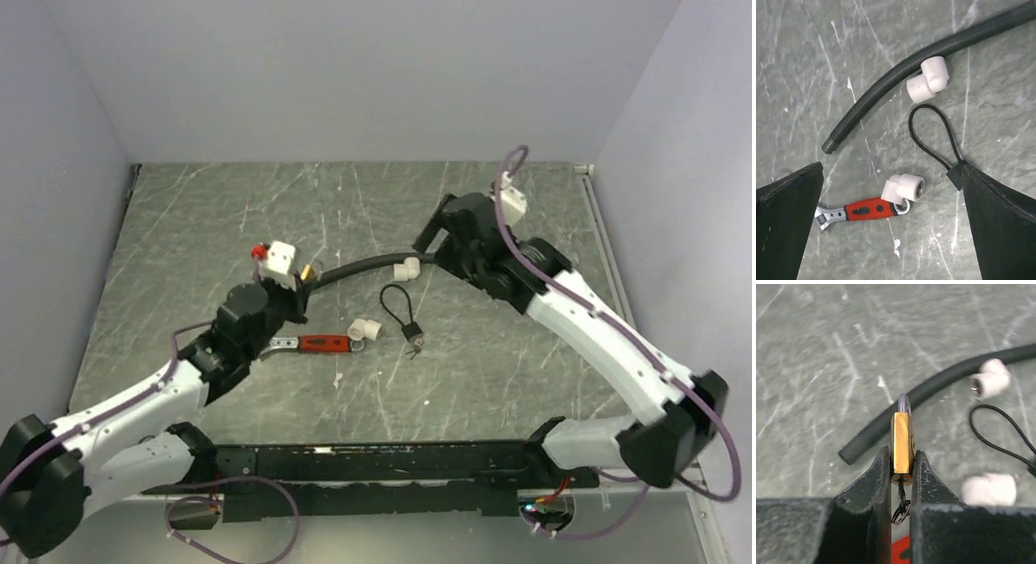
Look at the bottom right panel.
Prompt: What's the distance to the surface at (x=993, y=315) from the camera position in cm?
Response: around 45.4 centimetres

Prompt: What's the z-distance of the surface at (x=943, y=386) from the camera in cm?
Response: around 36.0 centimetres

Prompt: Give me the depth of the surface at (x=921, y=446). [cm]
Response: around 32.9 centimetres

